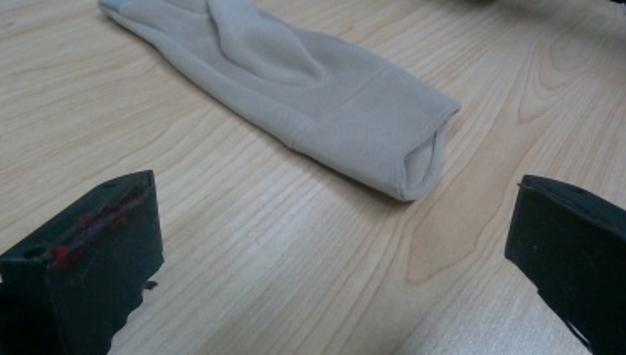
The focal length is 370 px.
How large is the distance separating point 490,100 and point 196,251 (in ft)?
0.610

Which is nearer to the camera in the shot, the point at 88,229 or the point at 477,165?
the point at 88,229

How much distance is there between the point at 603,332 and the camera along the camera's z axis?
69 mm

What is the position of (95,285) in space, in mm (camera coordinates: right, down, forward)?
(-39, 19, 63)

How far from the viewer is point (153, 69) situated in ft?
0.682

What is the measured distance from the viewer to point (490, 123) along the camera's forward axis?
204mm

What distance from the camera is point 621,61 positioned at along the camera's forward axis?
0.867ft

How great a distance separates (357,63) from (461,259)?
130 millimetres

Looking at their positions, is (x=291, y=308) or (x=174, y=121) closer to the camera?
(x=291, y=308)

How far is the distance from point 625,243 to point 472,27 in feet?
0.850

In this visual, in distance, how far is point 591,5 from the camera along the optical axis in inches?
12.83

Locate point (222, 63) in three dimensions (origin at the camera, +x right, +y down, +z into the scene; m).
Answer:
(-0.054, -0.069, 0.217)

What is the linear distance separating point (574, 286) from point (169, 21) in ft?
0.799

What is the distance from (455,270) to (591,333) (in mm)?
70

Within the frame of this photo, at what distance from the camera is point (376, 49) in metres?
0.245

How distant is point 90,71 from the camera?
201mm

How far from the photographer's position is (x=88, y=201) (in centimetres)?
6.9

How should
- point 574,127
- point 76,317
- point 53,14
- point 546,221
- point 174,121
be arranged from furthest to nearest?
point 53,14
point 574,127
point 174,121
point 546,221
point 76,317

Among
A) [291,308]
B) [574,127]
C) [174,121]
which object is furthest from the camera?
[574,127]

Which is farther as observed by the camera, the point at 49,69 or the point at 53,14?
the point at 53,14

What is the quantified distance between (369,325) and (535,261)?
0.060m

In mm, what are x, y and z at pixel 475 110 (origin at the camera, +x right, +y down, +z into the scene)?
(92, -38, 211)

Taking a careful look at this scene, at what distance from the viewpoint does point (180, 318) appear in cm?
11.8
